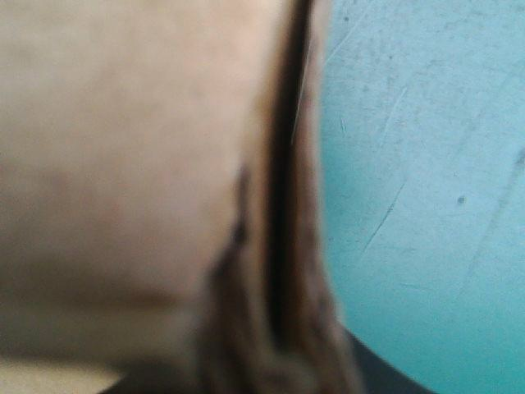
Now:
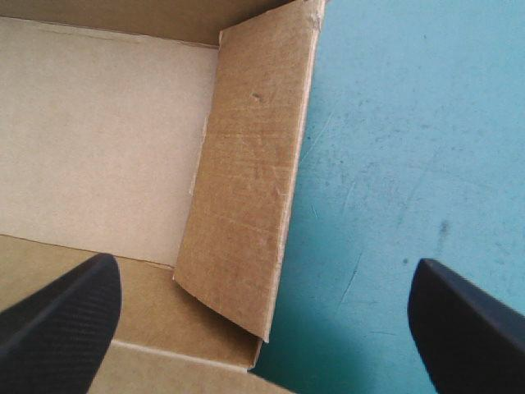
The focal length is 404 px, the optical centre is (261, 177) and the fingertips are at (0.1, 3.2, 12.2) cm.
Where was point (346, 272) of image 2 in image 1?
[378, 209]
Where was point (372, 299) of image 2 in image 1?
[408, 245]
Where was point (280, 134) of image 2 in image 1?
out of view
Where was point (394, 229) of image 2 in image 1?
[453, 156]
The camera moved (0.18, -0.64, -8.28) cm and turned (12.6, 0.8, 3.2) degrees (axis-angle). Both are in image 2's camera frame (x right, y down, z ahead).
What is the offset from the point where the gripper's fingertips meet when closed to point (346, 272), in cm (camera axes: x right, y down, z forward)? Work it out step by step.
Same point in image 1: (378, 209)
Lens distortion: small
Corrected for the turn = (378, 209) rotated by (-12.6, -0.8, -3.2) degrees = (381, 294)
Shift in x = 381 - 346 = 35 px
Pixels from centre = 381 - 261 = 120 px
Depth = (focal length · move right - pixels from centre · move ahead) / shift = (404 · 0.18 - 120 · (-8.28)) / 35 = (72.72 - (-993.6)) / 35 = 1066.32 / 35 = 30.5 cm
Right of the camera = (x - centre x) · depth / focal length = (346 - 261) · 30.5 / 404 = 6.4 cm
Down from the camera = (y - centre y) · depth / focal length = (272 - 177) · 30.5 / 404 = 7.2 cm
From the fingertips = (right, down, depth) - fingertips = (6.4, 7.2, 30.5) - (0.1, 3.2, 12.2) = (6.3, 4.0, 18.3) cm
Between the fingers? no
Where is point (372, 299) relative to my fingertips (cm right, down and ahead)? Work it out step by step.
Same point in image 1: (408, 245)
Lens distortion: small
Corrected for the turn = (408, 245) rotated by (-12.6, -0.8, -3.2) degrees = (417, 332)
Shift in x = 417 - 372 = 45 px
Pixels from centre = 417 - 261 = 156 px
Depth = (focal length · move right - pixels from centre · move ahead) / shift = (404 · 0.18 - 156 · (-8.28)) / 45 = (72.72 - (-1291.68)) / 45 = 1364.4 / 45 = 30.3 cm
Right of the camera ≈ 8.2 cm
Down from the camera ≈ 9.0 cm
From the fingertips = (right, down, depth) - fingertips = (8.2, 9.0, 30.3) - (0.1, 3.2, 12.2) = (8.1, 5.8, 18.1) cm
Between the fingers? no
